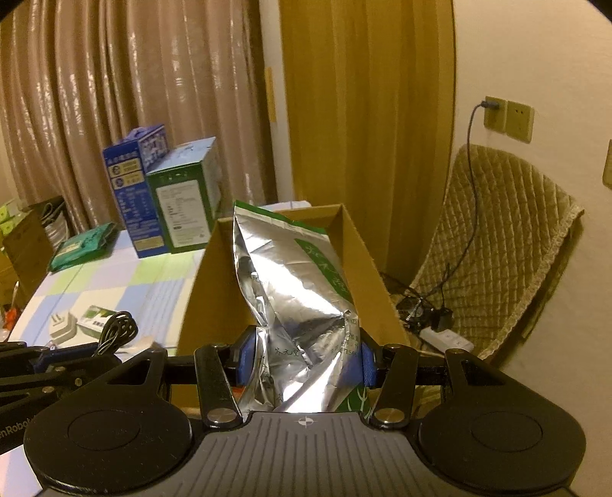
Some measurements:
By my estimate, the crinkled silver foil pouch seen at column 290, row 290 is 0.126 m from the camera.
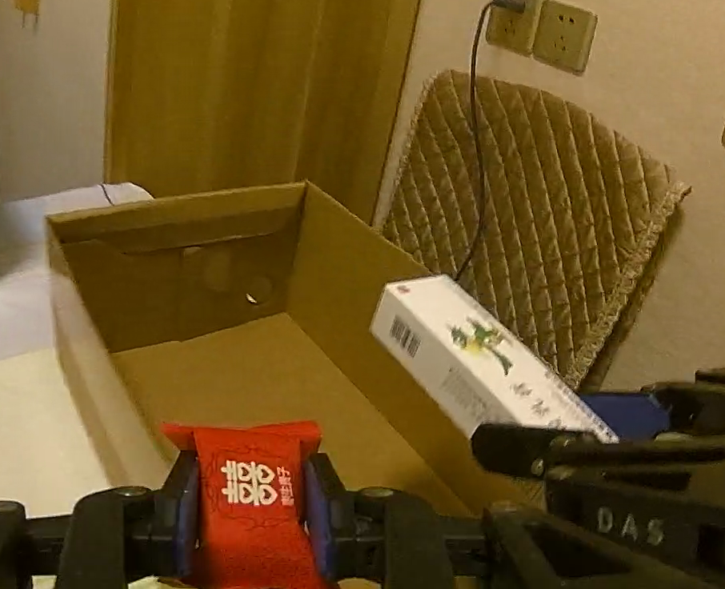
By my estimate, the red candy packet seen at column 258, row 514 is 0.129 m from the camera.
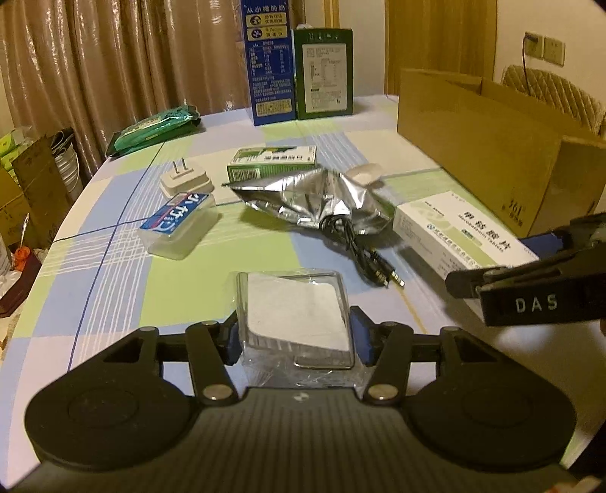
By my estimate, point column 127, row 292 is 0.228 m from the camera.
